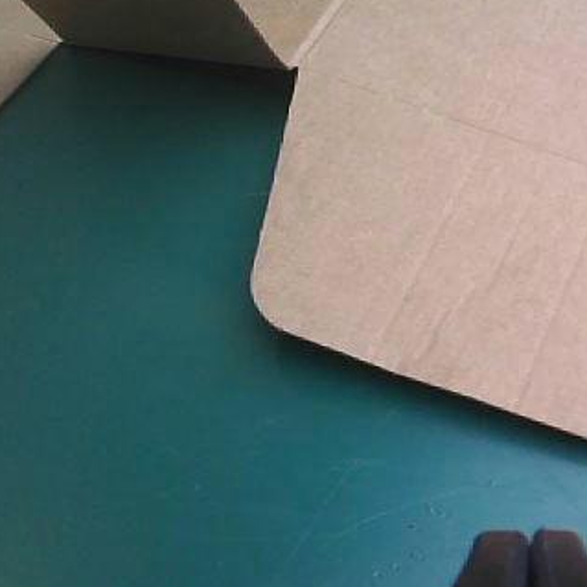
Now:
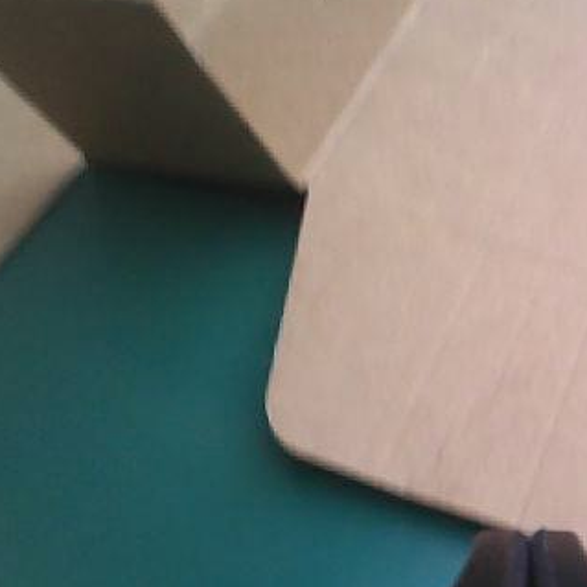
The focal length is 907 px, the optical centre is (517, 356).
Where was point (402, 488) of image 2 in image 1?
[394, 370]
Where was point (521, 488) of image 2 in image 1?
[520, 372]
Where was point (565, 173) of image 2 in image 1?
[573, 63]
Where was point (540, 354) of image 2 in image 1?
[542, 241]
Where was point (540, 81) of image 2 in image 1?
out of view
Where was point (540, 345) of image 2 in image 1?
[542, 232]
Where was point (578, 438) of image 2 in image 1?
[581, 325]
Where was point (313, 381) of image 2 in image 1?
[303, 262]
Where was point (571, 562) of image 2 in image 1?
on the gripper
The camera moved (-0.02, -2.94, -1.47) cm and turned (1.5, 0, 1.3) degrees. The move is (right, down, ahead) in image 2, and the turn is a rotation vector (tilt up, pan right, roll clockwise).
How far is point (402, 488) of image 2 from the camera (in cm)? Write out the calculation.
Same point in image 1: (394, 370)
Lens distortion: small
Without the rotation = (394, 370) rotated by (-1.5, 0, -1.3) degrees = (395, 397)
Parallax in y = 397 - 488 = -91 px
Pixels from centre = 397 - 356 = 41 px
Depth = (focal length * move down - pixels from centre * move ahead) / parallax = (907 * (-2.94) - 41 * (-1.47)) / (-91) = (-2666.58 - (-60.27)) / (-91) = -2606.31 / (-91) = 28.6 cm
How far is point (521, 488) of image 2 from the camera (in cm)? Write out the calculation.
Same point in image 1: (520, 372)
Lens distortion: small
Without the rotation = (520, 372) rotated by (-1.5, 0, -1.3) degrees = (521, 396)
Parallax in y = 396 - 488 = -92 px
Pixels from centre = 396 - 356 = 40 px
Depth = (focal length * move down - pixels from centre * move ahead) / parallax = (907 * (-2.94) - 40 * (-1.47)) / (-92) = (-2666.58 - (-58.8)) / (-92) = -2607.78 / (-92) = 28.3 cm
